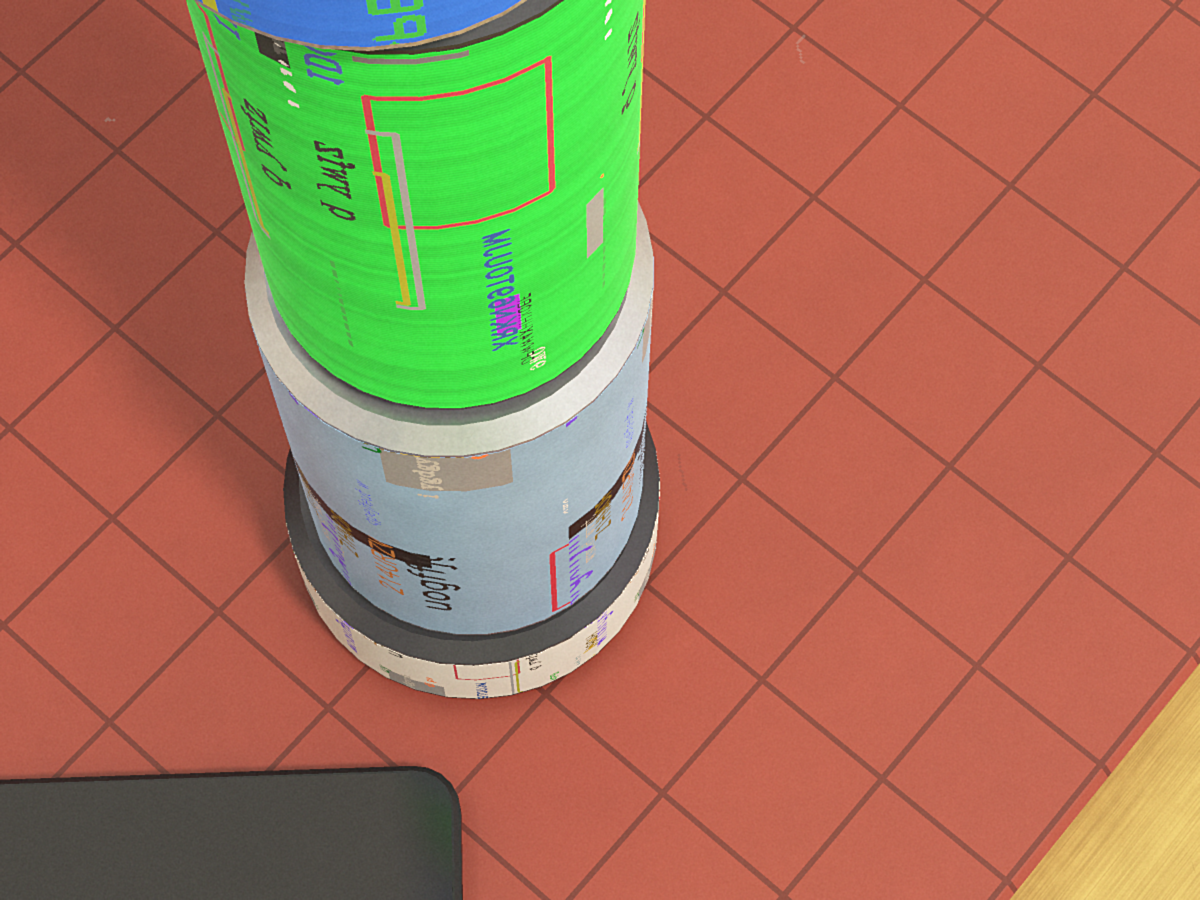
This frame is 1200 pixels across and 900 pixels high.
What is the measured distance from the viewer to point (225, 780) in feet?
1.69

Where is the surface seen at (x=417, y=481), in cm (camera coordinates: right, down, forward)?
(-3.3, 0.6, 41.3)

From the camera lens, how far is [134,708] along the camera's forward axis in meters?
0.53

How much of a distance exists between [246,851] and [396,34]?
0.900ft

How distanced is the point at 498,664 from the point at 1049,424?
0.15 m

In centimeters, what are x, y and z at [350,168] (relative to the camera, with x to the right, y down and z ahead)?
(-3.5, -3.9, 31.9)

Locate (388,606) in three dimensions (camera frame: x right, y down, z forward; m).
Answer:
(-0.045, 0.034, 0.491)

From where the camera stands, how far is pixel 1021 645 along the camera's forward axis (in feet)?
1.76

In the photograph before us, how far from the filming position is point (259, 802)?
1.679 ft

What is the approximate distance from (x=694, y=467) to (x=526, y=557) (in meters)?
0.10

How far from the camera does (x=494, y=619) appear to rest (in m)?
0.49

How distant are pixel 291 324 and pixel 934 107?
9.84 inches

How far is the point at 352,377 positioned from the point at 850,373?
19.9 cm

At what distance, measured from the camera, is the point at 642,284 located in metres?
0.41

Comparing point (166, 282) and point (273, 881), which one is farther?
point (166, 282)

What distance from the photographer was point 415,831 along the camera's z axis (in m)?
0.51

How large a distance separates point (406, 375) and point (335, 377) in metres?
0.02

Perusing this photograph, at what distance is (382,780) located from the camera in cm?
51.4

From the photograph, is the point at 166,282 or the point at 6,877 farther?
the point at 166,282

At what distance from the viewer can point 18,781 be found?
0.51 metres

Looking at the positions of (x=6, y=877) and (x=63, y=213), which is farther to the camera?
(x=63, y=213)
